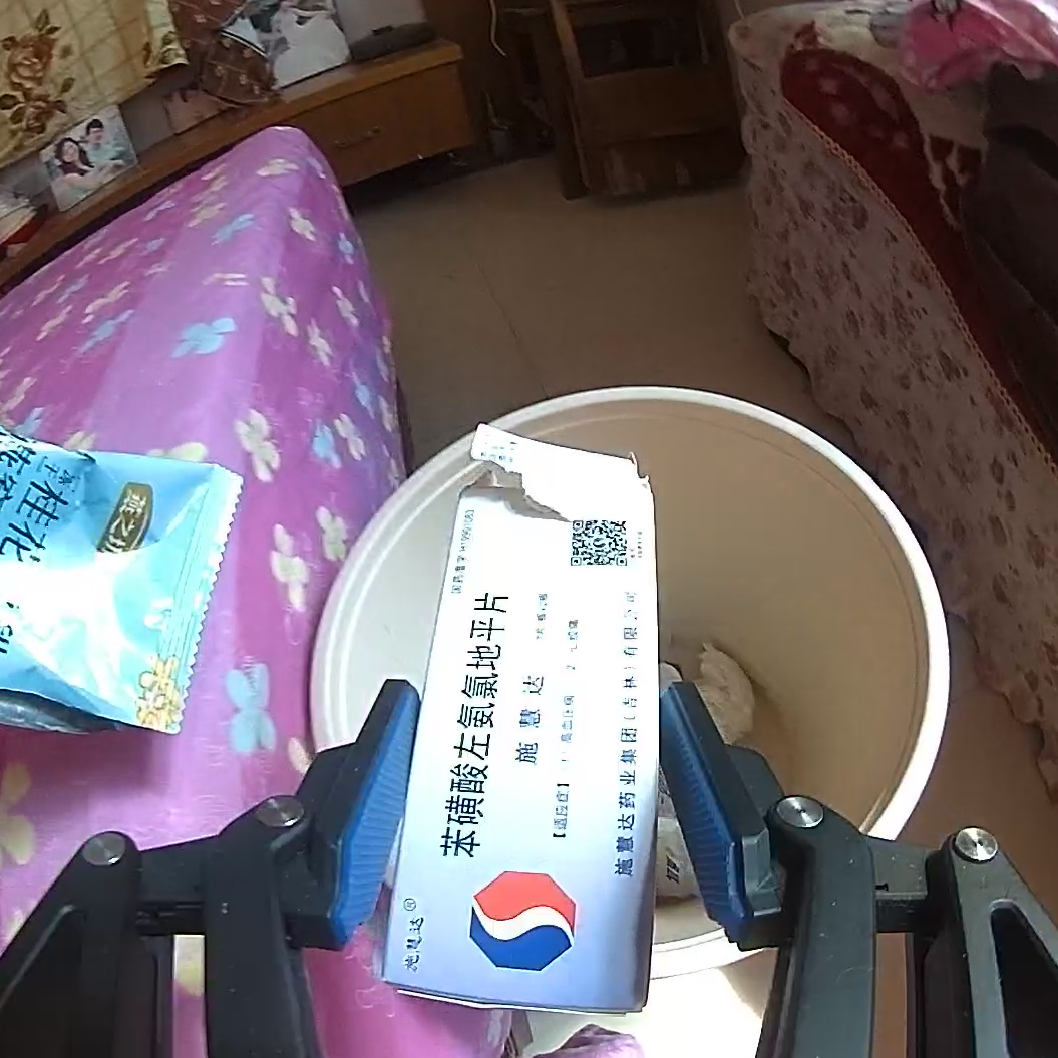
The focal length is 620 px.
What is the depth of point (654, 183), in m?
1.15
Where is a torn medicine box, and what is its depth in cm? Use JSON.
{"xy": [523, 885], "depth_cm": 8.8}
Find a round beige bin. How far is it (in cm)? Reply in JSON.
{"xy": [785, 564], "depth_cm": 31.3}
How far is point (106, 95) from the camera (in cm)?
95.9
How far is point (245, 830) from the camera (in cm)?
7.1
